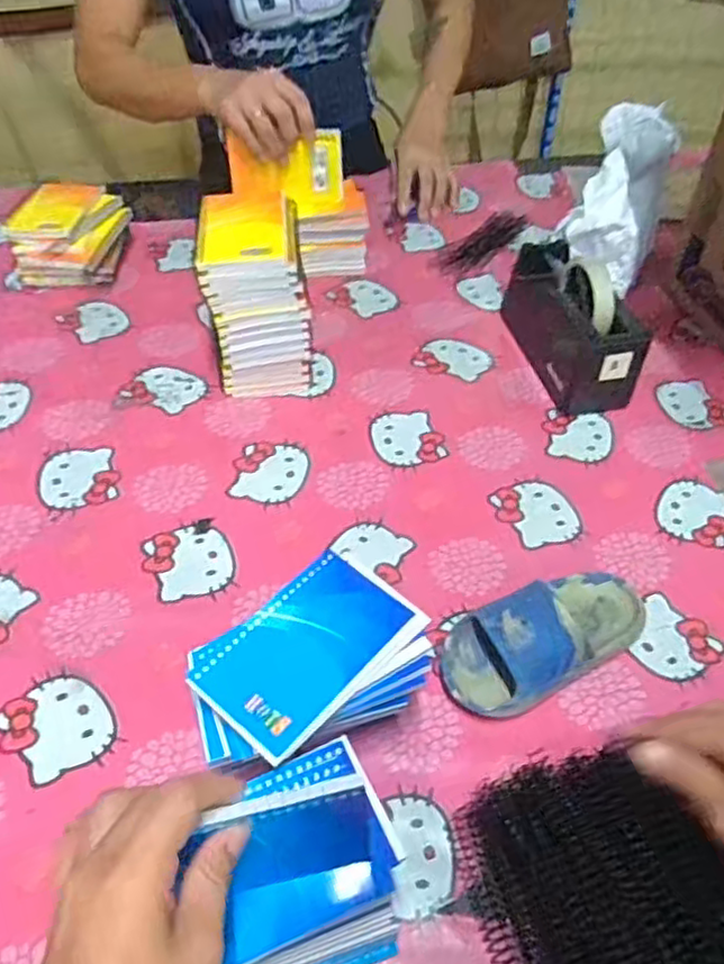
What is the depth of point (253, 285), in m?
0.68
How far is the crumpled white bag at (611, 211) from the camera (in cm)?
84.7
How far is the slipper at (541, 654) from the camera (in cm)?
54.6
